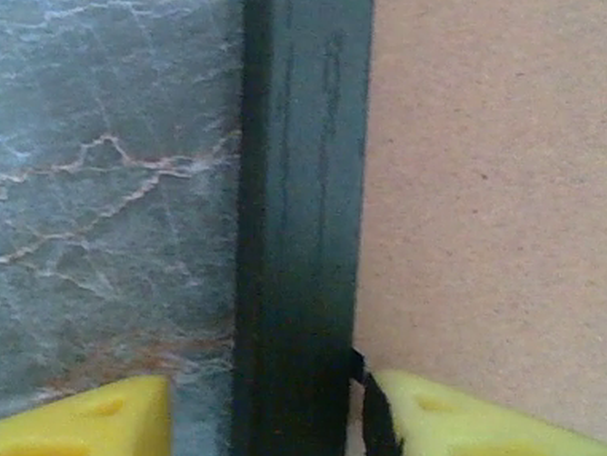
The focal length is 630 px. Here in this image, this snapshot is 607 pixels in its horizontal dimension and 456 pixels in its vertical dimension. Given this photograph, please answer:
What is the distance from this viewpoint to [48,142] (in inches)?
3.43

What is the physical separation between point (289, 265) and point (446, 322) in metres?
0.03

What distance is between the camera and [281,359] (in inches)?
3.88

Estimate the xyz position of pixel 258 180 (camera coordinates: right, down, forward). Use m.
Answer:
(-0.007, -0.007, 0.092)

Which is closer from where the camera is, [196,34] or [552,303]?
[196,34]

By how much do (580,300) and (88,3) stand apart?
3.82 inches

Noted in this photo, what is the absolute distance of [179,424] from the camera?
10.4 cm

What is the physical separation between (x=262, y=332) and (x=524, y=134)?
0.05 metres

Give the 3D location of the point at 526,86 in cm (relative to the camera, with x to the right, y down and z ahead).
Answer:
(3.7, -2.3, 10.4)

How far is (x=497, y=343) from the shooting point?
0.376 ft

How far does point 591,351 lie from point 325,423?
52mm

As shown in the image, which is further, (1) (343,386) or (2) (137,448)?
(1) (343,386)

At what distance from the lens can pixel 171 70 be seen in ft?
0.29

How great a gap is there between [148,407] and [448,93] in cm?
6.5

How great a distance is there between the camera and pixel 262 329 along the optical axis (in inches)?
3.78

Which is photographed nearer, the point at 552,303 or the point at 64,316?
the point at 64,316

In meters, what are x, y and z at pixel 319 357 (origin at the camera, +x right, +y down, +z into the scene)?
(0.002, 0.020, 0.101)

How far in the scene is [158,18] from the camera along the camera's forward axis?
8.7 cm

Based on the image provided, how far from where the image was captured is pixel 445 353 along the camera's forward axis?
11.2 centimetres

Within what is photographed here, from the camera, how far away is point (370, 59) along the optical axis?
0.09 meters

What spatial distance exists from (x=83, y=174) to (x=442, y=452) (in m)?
0.06
